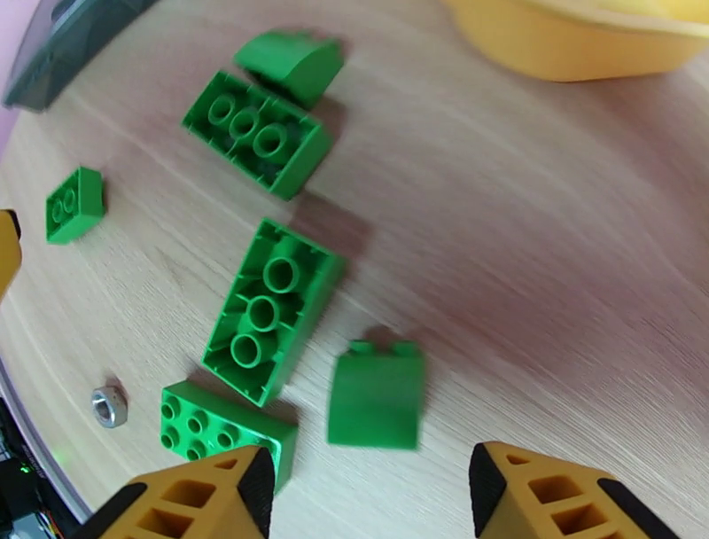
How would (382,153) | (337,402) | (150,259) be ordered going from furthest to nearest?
(150,259) > (382,153) > (337,402)

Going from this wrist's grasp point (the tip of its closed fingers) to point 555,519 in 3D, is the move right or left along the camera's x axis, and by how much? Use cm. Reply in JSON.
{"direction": "right", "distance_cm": 3.5}

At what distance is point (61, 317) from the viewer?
0.19 metres

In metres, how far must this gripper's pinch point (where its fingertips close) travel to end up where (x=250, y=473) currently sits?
0.03

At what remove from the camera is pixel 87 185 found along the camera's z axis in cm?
16.2

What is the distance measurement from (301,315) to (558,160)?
0.12 meters

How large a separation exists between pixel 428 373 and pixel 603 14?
0.471 feet

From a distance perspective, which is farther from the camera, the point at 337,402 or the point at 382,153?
the point at 382,153

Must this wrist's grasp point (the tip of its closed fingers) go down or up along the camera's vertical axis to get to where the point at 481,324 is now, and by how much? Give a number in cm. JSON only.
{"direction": "up", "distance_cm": 3.2}

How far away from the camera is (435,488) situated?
0.14 metres

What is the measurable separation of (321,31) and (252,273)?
0.12 meters

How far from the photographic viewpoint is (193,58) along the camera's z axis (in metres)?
0.17

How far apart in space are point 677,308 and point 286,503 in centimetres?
20.5

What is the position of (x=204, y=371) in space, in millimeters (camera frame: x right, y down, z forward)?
(-77, 44, 162)

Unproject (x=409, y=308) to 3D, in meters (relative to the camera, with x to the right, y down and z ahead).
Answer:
(0.017, 0.011, 0.144)

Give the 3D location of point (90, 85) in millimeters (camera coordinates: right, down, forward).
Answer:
(-212, -149, 190)

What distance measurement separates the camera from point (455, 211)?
0.462ft

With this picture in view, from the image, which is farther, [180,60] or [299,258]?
[180,60]

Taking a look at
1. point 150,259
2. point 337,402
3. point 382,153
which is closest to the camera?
point 337,402

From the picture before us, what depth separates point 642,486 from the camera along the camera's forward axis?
0.12 meters

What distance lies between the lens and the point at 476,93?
13.9 centimetres

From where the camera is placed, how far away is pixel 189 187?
0.540 feet

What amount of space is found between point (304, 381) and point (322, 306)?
0.04m

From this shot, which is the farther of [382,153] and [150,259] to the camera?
[150,259]

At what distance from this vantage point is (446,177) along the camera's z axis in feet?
0.46

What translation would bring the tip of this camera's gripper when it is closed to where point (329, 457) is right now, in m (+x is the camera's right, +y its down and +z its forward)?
(-0.018, 0.029, 0.060)

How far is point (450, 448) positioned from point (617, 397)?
7.7 cm
